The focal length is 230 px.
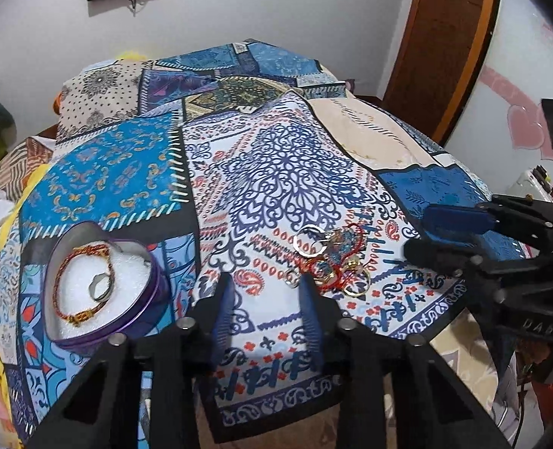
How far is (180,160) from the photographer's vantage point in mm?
230

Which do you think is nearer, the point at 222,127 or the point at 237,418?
the point at 237,418

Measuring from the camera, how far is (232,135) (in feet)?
0.840

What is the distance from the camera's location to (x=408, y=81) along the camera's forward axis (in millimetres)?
1471

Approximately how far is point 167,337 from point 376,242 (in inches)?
5.36

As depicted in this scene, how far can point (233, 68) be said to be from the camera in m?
0.556

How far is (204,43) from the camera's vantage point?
1015 millimetres

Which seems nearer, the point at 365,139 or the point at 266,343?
the point at 266,343

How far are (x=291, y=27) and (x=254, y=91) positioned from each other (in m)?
1.254

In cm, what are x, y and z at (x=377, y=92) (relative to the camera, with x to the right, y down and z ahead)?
(101.2, -129.0, 188.7)

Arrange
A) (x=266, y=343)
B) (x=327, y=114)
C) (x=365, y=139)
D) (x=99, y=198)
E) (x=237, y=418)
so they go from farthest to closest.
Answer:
(x=327, y=114), (x=365, y=139), (x=99, y=198), (x=266, y=343), (x=237, y=418)

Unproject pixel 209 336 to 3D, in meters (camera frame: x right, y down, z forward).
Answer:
(-0.024, 0.040, 0.074)

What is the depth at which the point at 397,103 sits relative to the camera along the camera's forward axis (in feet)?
5.519

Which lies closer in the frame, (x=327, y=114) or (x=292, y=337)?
(x=292, y=337)

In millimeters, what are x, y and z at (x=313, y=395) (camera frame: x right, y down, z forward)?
(17, 74, 81)

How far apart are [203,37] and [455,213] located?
147.2 cm

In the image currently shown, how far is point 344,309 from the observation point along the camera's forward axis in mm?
115

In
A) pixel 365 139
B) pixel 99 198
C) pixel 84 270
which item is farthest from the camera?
pixel 365 139

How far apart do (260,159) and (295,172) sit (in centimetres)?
3.2

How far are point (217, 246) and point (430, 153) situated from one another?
329mm

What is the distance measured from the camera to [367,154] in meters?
0.234

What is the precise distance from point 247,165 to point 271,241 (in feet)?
0.265

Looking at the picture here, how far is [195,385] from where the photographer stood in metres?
0.085
